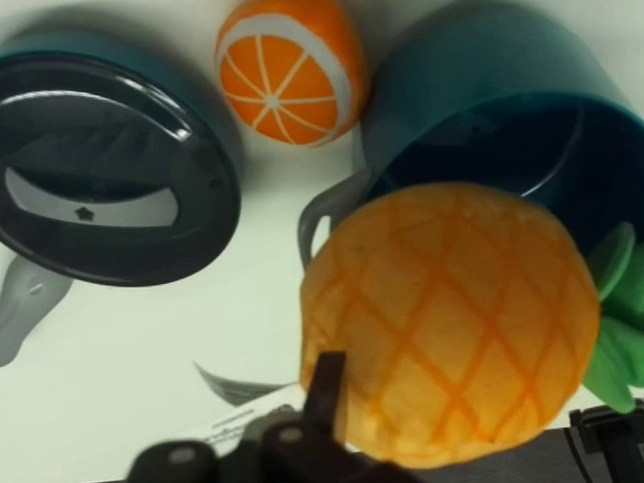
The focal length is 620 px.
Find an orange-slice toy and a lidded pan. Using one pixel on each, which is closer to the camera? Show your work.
Orange-slice toy: pixel (285, 70), depth ≈ 20.6 cm
Lidded pan: pixel (91, 176), depth ≈ 23.9 cm
Depths: 20.6 < 23.9
Closer to the camera: orange-slice toy
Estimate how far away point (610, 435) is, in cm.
45.0
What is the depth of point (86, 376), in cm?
37.6
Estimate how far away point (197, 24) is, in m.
0.235
